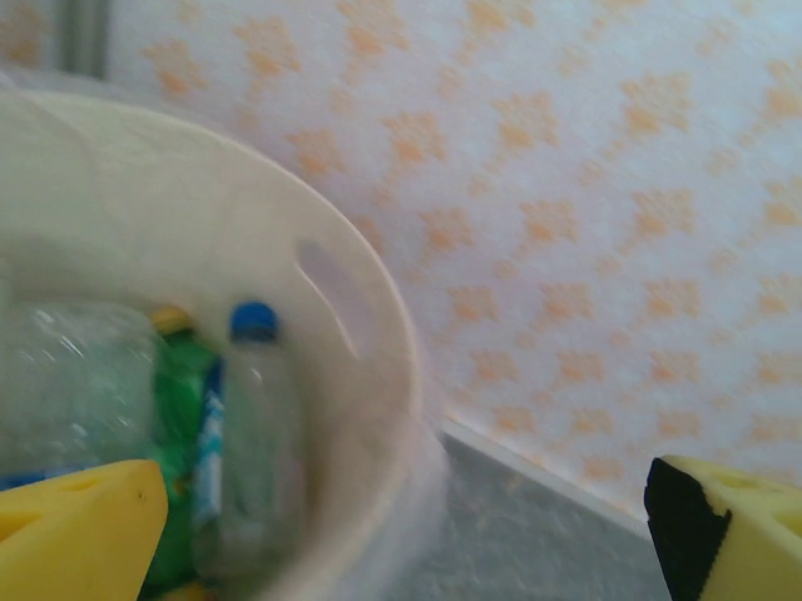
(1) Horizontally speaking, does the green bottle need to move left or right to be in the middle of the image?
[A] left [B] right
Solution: B
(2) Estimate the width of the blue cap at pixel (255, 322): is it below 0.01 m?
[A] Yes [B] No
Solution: B
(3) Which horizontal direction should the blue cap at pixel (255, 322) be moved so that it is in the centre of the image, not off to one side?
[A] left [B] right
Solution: B
